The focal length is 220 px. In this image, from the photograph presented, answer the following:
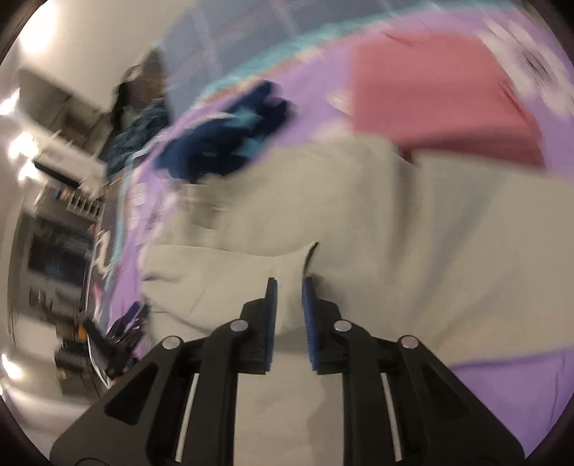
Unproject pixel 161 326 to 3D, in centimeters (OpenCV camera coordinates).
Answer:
(-21.2, 16.5, 29.9)

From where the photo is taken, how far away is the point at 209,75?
61.9 cm

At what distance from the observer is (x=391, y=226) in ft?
0.47

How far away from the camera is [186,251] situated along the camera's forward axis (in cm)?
28.9

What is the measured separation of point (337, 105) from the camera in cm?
25.2

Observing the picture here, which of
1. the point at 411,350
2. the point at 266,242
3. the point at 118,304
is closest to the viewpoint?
the point at 411,350

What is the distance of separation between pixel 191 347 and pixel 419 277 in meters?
0.14

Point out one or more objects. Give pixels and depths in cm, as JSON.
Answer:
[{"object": "pink cloth", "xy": [441, 96], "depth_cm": 13.8}]

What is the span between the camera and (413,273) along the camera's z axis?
0.427 feet

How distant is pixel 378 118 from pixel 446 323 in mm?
173

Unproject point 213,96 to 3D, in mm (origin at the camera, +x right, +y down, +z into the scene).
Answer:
(-237, -419, 583)

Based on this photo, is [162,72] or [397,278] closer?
[397,278]

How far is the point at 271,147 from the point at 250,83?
0.39m

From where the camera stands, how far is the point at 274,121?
0.30 meters

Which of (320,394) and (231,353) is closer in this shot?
(231,353)

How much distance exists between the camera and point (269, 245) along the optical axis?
0.22m

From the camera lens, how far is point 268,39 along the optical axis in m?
0.50

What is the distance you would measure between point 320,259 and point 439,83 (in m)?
0.21
